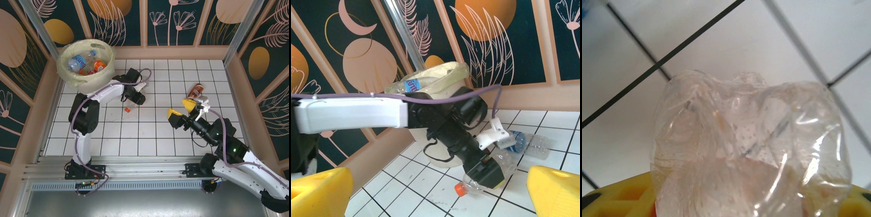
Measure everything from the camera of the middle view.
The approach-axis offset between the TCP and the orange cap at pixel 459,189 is 9.2 inches.
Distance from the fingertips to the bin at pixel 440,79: 15.9 inches.
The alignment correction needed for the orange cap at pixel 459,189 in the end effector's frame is 2.2 inches to the right and 11.5 inches down.
